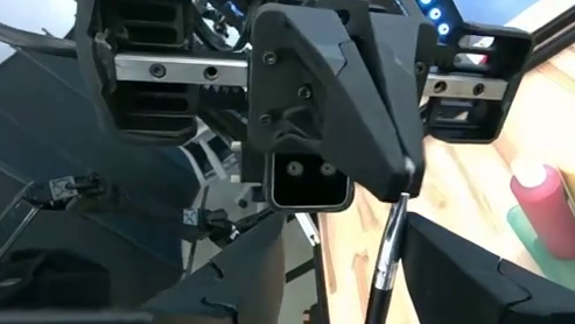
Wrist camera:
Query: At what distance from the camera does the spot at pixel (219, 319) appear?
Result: 5.5 cm
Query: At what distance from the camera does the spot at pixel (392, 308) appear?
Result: 56.7 cm
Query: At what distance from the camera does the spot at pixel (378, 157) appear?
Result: 10.2 cm
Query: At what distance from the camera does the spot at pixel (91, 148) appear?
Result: 289.7 cm
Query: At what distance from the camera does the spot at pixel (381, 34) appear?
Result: 12.7 cm
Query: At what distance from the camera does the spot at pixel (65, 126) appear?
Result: 283.1 cm
